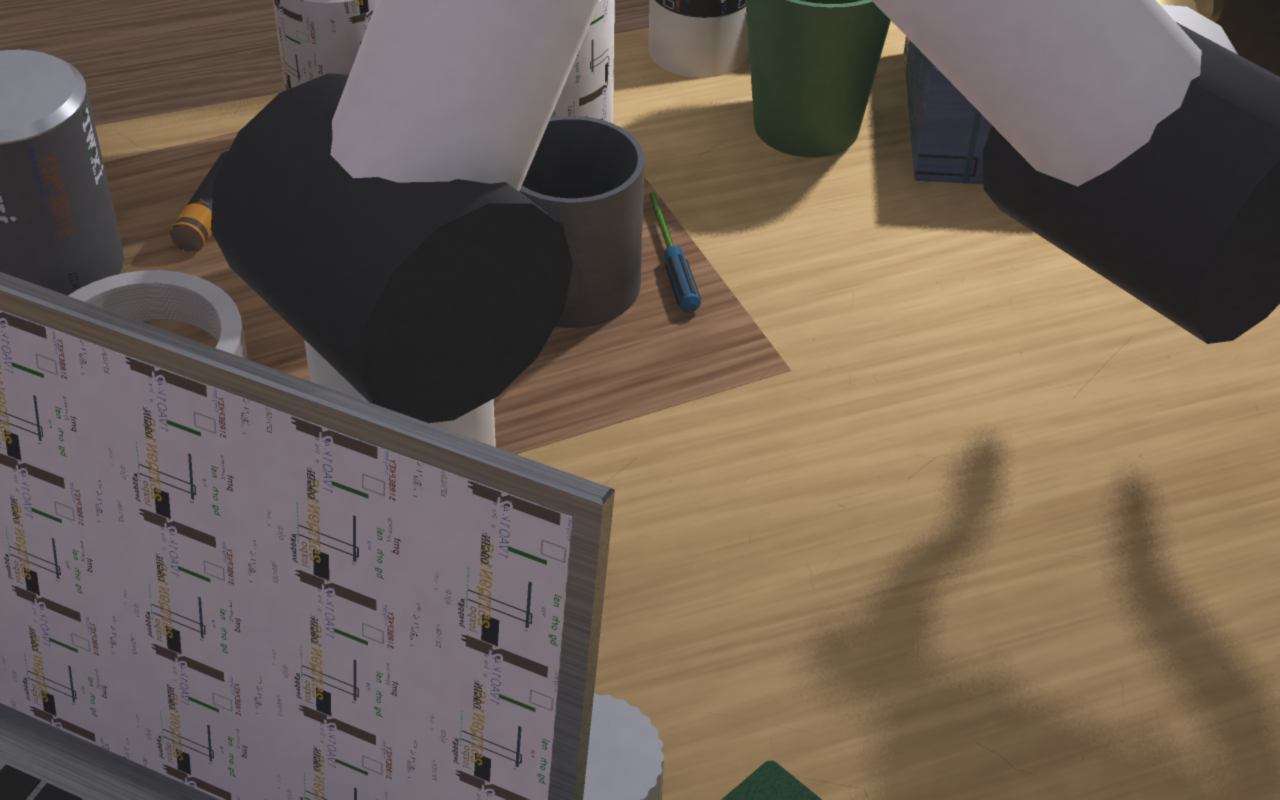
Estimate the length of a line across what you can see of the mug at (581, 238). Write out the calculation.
Actual size ~ 10.3 cm
Opposite edges: (581, 116), (581, 327)
Apparent size = 327 - 116 = 211 px
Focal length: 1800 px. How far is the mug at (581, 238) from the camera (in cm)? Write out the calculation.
Distance from the camera = focal length * actual size / apparent size = 1800 * 10.3 / 211 = 87.9 cm
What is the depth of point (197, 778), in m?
0.659
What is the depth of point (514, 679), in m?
0.560
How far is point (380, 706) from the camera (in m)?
0.594
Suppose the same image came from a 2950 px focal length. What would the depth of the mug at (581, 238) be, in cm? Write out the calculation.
Distance from the camera = focal length * actual size / apparent size = 2950 * 10.3 / 211 = 144.0 cm
